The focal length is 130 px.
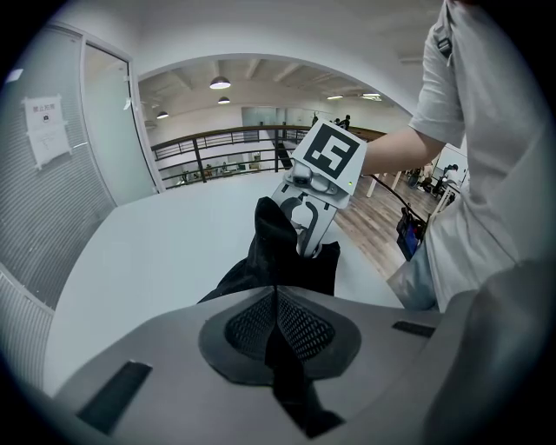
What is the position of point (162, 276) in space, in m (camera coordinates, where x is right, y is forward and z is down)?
(-0.248, 0.224, 0.118)

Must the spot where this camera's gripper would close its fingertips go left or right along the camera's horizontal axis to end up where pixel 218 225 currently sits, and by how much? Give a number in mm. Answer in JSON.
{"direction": "left", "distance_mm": 169}

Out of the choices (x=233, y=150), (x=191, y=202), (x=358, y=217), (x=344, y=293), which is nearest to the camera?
(x=344, y=293)

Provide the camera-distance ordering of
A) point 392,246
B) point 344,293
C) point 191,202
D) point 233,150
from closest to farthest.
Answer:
point 344,293 → point 191,202 → point 392,246 → point 233,150

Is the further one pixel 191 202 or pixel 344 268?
pixel 191 202

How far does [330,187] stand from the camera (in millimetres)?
173

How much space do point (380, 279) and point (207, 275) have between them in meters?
0.364

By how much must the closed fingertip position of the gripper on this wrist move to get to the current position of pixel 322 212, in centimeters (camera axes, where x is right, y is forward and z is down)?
(6.2, 7.7, -6.9)

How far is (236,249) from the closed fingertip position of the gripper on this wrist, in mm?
205

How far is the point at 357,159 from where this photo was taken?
0.440 feet

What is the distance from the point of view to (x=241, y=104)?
3595 millimetres

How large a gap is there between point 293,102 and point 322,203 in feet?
20.507

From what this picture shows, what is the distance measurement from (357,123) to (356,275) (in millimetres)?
7180

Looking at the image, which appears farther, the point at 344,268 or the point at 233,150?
the point at 233,150

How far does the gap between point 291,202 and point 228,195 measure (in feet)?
1.155

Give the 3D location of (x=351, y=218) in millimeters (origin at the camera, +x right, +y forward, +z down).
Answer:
(1287, 2036, -79)

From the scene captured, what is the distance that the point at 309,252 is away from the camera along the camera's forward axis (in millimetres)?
198

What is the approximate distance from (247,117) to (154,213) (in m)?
5.440

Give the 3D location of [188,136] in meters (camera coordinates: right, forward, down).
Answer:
(-1.223, 1.459, -1.227)

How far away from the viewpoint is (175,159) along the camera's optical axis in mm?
2654

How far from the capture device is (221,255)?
0.914 feet

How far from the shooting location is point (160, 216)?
15.25 inches

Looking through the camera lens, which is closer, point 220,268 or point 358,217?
point 220,268

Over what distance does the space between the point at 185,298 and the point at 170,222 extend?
283 mm

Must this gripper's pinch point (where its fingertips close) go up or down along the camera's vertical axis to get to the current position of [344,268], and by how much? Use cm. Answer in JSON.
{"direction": "down", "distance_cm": 4.4}

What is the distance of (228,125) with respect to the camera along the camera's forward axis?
3.921 metres

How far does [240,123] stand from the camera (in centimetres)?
404.0
